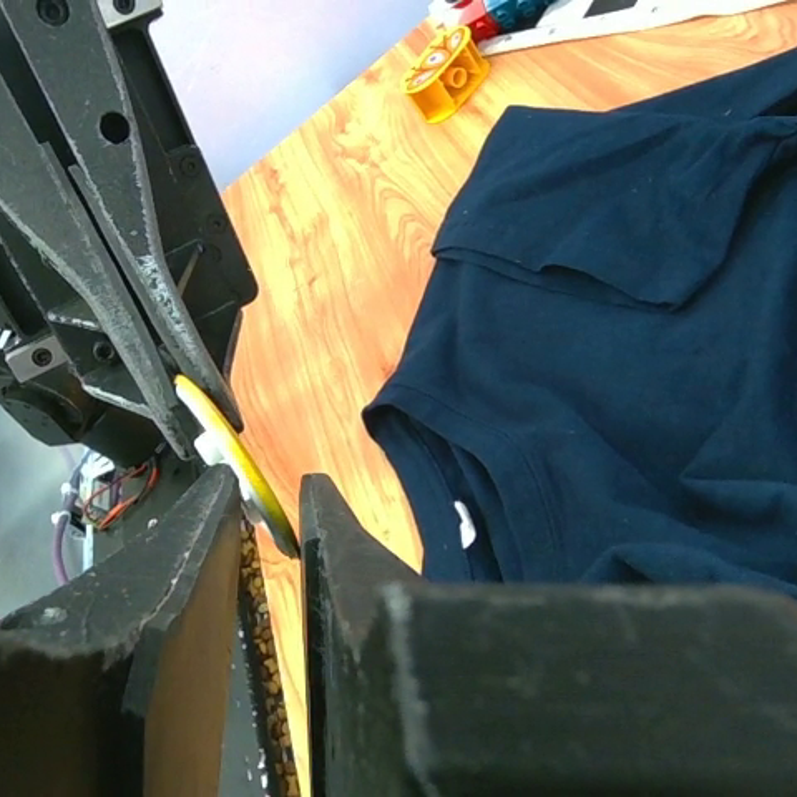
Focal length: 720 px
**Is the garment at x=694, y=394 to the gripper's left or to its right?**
right

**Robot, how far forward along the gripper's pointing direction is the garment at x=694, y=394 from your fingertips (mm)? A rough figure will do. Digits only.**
106

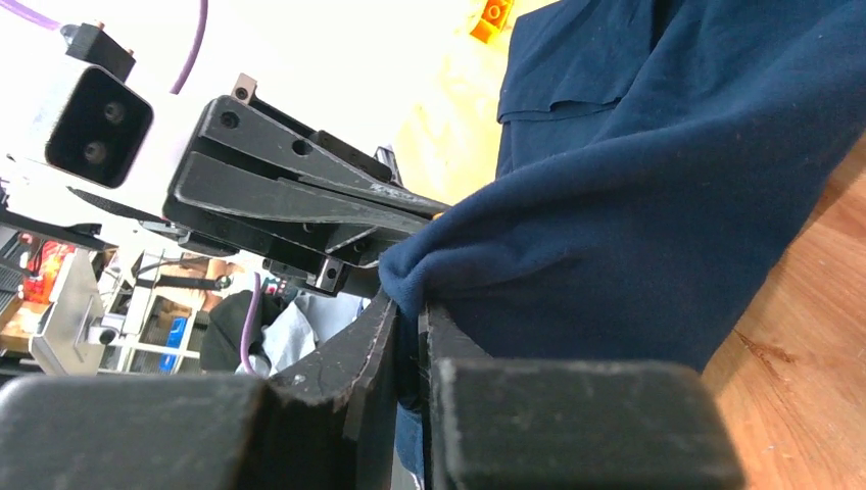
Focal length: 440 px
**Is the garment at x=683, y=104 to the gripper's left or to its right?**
right

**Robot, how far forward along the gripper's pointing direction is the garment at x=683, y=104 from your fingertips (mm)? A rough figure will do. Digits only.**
137

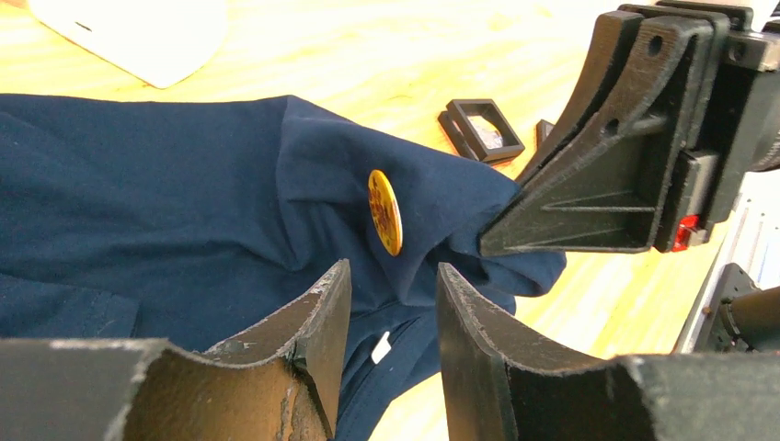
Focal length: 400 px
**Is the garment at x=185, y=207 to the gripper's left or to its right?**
left

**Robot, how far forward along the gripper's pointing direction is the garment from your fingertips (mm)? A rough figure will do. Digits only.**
80

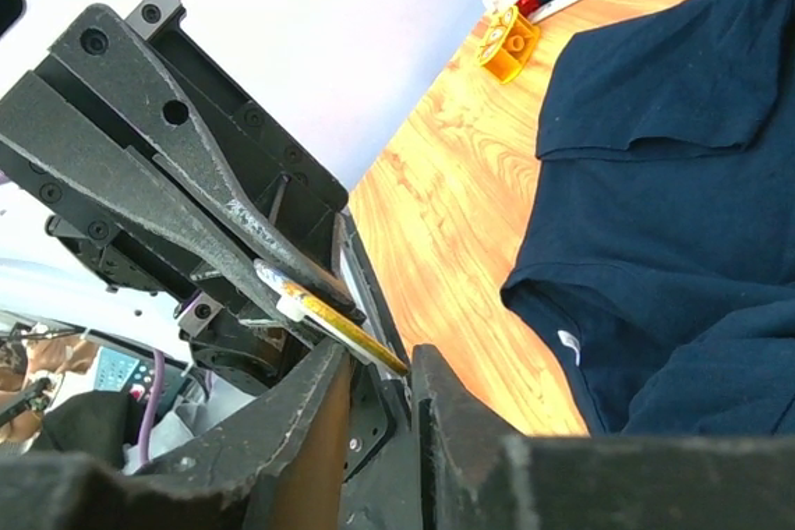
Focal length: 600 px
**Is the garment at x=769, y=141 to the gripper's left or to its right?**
right

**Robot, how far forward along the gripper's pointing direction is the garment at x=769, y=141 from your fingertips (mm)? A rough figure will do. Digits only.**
171

